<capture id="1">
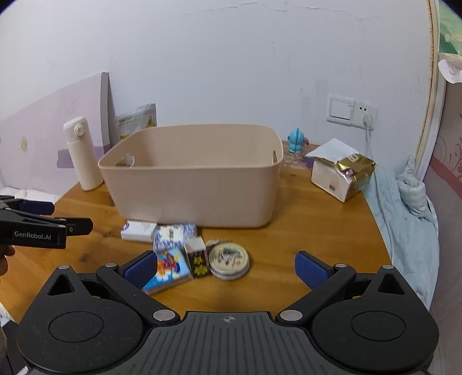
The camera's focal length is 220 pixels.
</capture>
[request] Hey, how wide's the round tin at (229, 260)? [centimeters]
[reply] around 5.1 cm
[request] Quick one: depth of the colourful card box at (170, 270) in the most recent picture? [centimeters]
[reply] around 25.7 cm
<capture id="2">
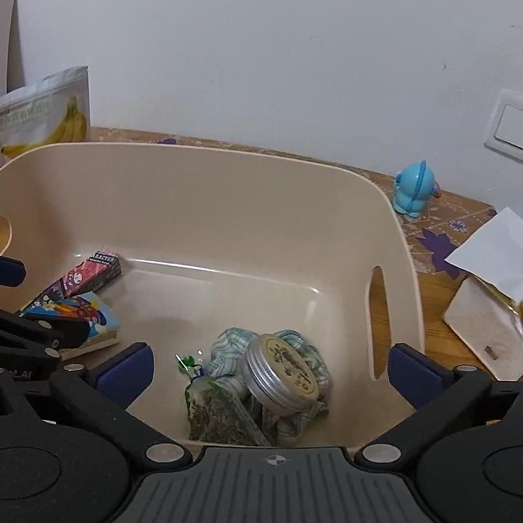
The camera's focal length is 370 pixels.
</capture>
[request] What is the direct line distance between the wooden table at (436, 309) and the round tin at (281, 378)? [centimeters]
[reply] around 19.9 cm
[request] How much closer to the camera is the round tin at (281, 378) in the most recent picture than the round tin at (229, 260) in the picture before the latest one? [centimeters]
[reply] 7.0 cm
